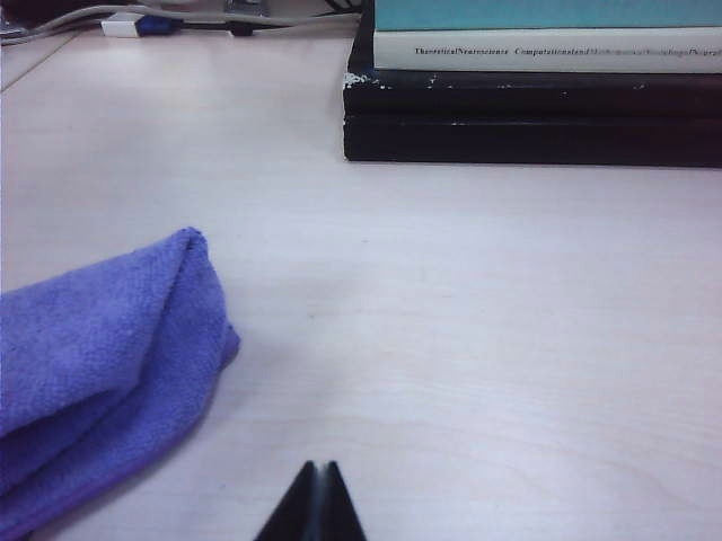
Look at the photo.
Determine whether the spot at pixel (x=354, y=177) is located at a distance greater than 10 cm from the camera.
yes
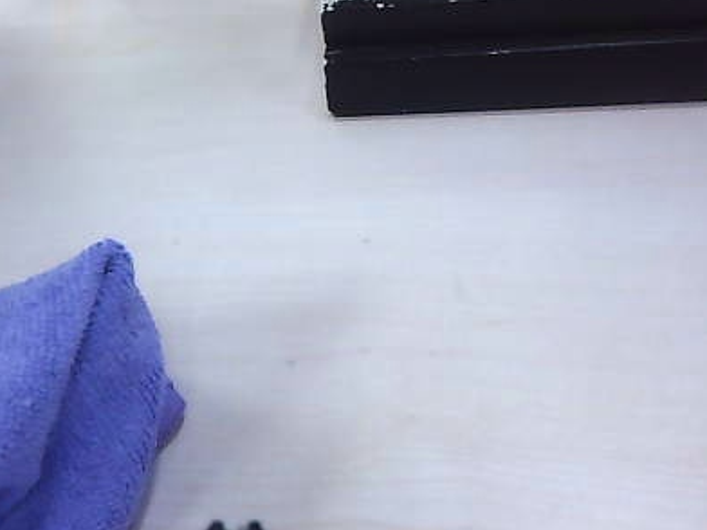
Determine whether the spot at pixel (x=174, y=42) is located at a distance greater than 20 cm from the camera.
yes
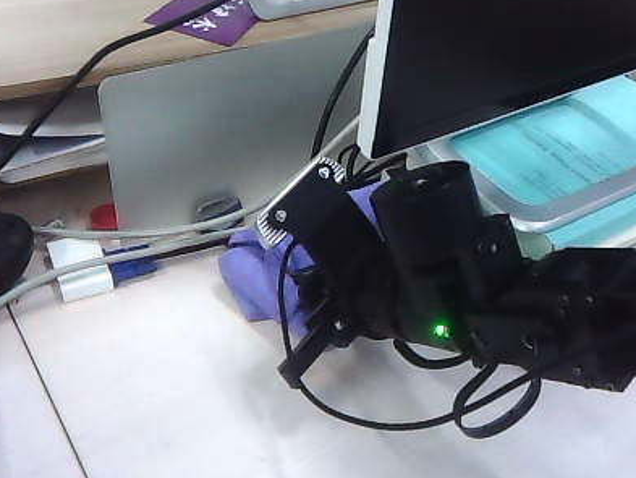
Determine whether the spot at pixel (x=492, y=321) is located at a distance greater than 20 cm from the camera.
yes
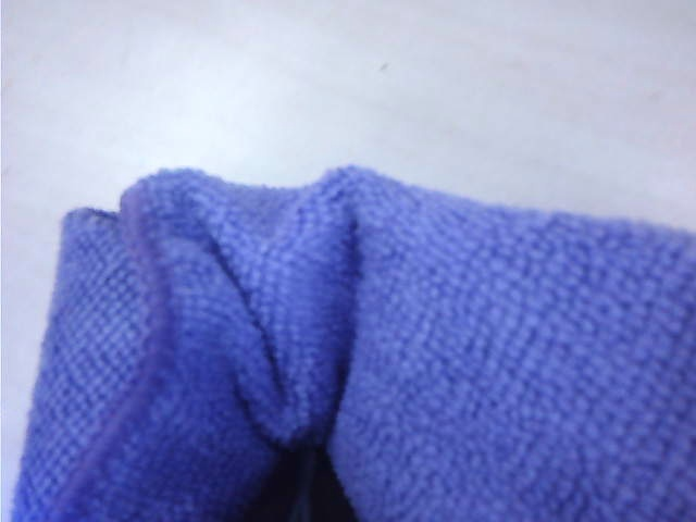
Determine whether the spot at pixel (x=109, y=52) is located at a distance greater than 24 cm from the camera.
no
